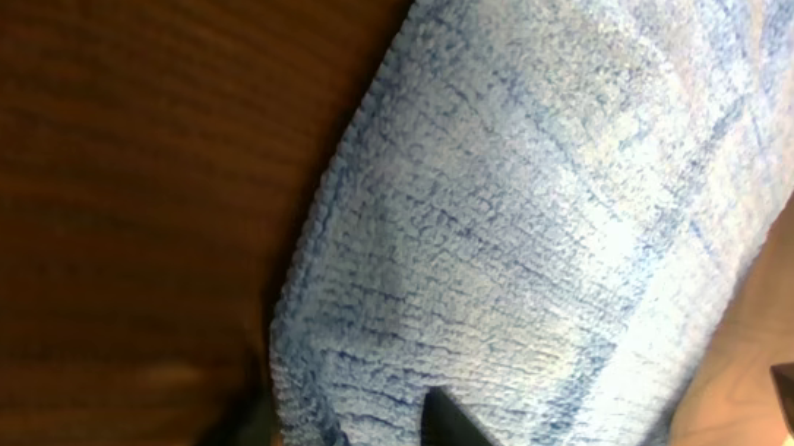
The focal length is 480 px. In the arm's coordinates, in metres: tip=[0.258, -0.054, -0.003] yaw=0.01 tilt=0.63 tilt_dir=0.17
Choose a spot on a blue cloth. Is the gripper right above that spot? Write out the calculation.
Blue cloth: at (566, 167)
Spot straight below the gripper: (318, 391)
Gap right in the picture: about 0.081 m
Gap up in the picture: about 0.038 m
Picture right, in the arm's axes = (cos(yaw), sin(yaw)) = (cos(0.01), sin(0.01)) = (1.000, 0.010)
Picture up, in the arm's axes = (-sin(yaw), cos(yaw)) = (-0.010, 1.000)
Move = gap right * picture right + gap up * picture up = 0.081 * (1.000, 0.010) + 0.038 * (-0.010, 1.000) = (0.081, 0.039) m
Goal = tip + move = (0.258, -0.054) + (0.081, 0.039) = (0.339, -0.015) m
Distance to move = sqrt(0.081^2 + 0.039^2) = 0.090 m
Lined up (within 0.02 m)? 0.090 >= 0.02, so no
